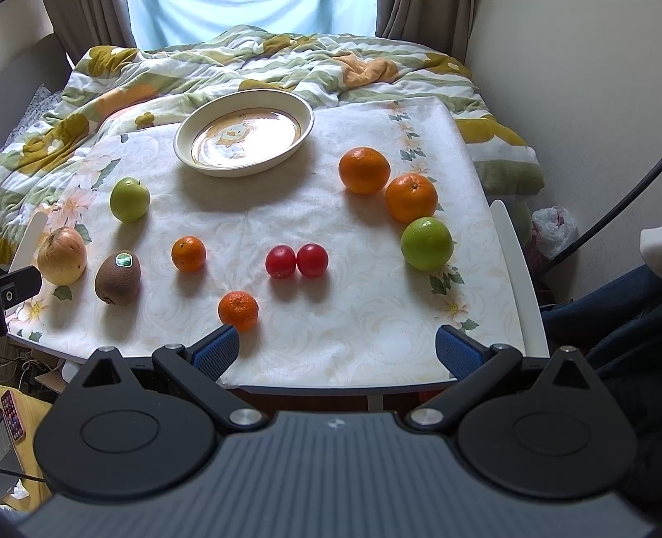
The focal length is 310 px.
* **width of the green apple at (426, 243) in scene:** 50 millimetres
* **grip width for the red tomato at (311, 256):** 29 millimetres
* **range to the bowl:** 409 millimetres
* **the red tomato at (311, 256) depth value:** 282 millimetres
